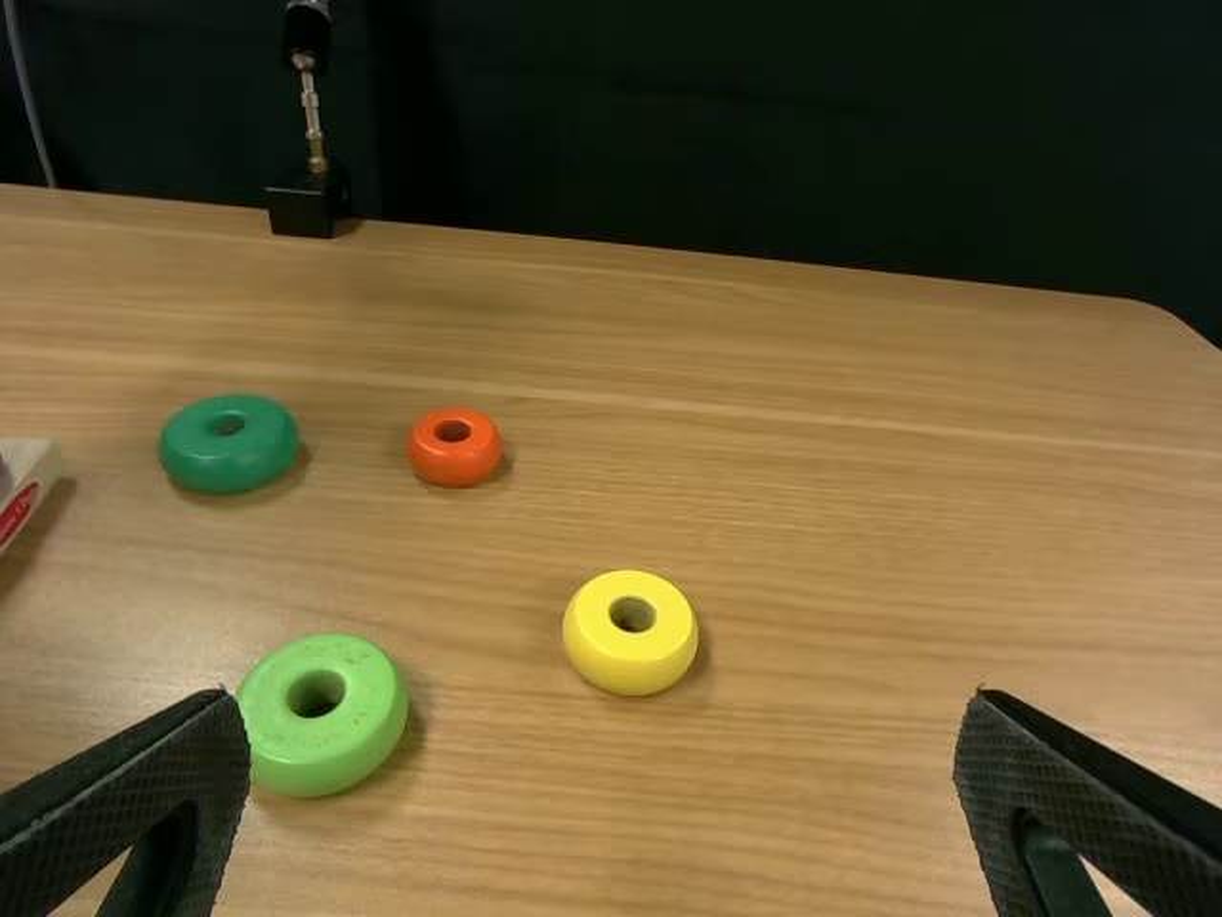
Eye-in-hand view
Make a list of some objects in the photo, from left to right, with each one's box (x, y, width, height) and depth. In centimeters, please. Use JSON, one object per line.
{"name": "dark green ring", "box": [158, 395, 142, 98], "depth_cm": 32.4}
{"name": "light green ring", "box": [237, 634, 172, 163], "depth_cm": 21.4}
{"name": "black metal stand", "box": [265, 160, 86, 79], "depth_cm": 54.3}
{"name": "orange ring", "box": [407, 407, 95, 80], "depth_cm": 33.8}
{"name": "yellow ring", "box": [563, 569, 136, 126], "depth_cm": 27.7}

